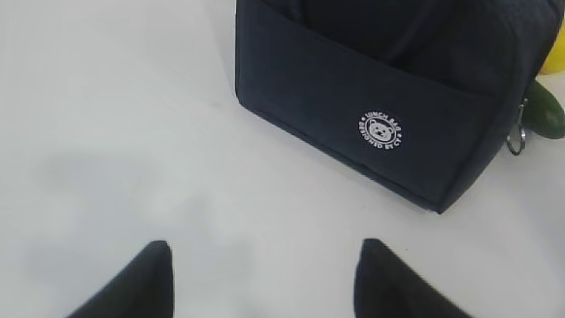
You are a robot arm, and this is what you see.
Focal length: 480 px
To avoid crossing, the arm entering from the image's right edge should take which object, the white round logo located at (381, 129) or the cucumber located at (544, 115)?
The cucumber
If the camera image were flipped horizontally, on which side of the cucumber located at (544, 115) would the white round logo located at (381, 129) appear, right or left?
Right
Which side should I shove the bag located at (393, 47) from, right or left, so it slides out of the frame across the closer side edge?
Left
